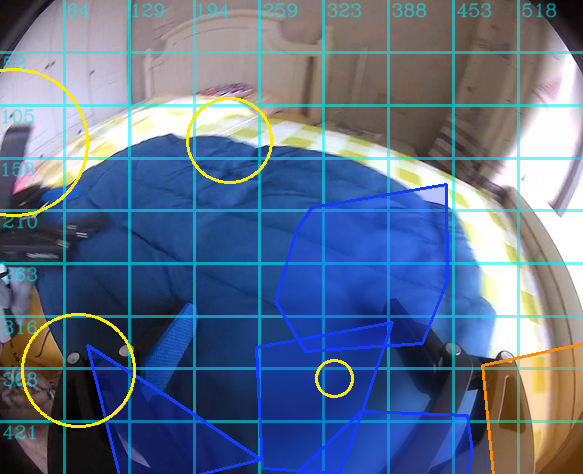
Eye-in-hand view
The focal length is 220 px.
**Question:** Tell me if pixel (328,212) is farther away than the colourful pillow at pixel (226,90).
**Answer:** no

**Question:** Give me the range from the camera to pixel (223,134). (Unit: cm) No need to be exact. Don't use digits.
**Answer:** forty-one centimetres

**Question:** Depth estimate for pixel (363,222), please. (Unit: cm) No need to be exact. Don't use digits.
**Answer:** seventeen centimetres

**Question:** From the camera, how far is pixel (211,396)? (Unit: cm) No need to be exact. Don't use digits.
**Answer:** nine centimetres

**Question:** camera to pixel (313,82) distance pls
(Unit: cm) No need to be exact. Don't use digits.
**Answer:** ninety-five centimetres

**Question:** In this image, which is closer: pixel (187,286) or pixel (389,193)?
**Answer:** pixel (187,286)

